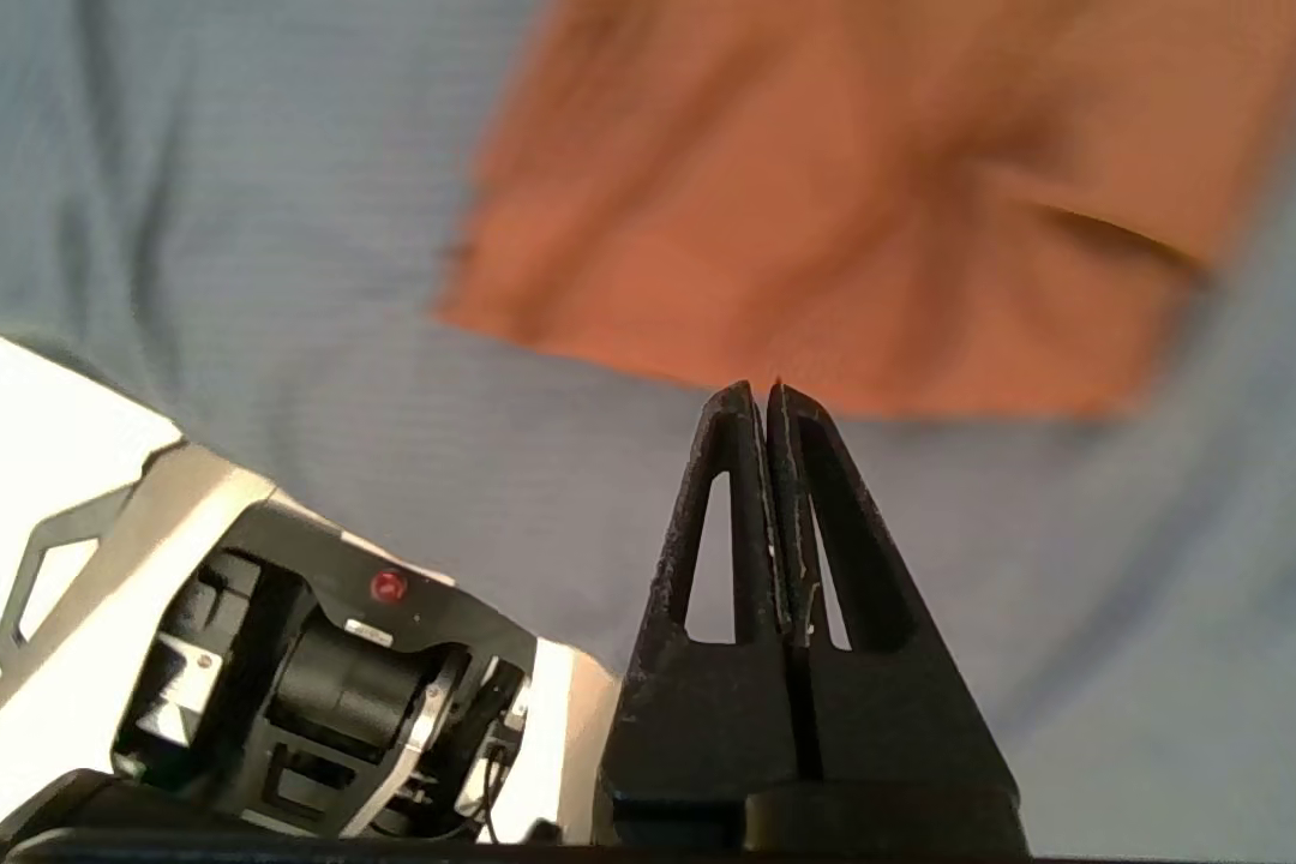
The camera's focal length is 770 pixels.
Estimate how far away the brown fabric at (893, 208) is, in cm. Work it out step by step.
Real span ~ 23.0 cm
Endpoints: (475, 208), (1245, 208)
Apparent span = 1245 - 475 = 770 px
Depth = focal length * real span / apparent span = 770 * 23.0 / 770 = 23.0 cm
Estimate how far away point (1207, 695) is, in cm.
30.1
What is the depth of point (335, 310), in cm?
28.3
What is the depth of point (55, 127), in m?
0.266
